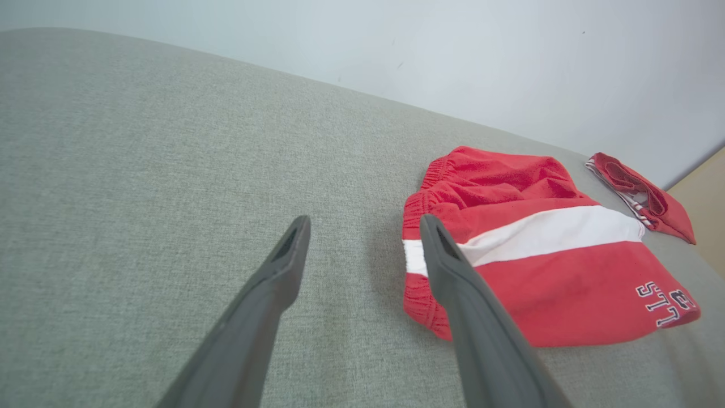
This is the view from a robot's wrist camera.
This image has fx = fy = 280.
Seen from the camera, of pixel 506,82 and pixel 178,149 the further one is pixel 506,82.
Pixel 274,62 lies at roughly 20.5 inches from the camera.
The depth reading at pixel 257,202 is 7.4 inches.
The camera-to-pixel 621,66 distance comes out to 23.5 inches.
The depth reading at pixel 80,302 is 4.8 inches.
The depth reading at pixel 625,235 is 9.1 inches.
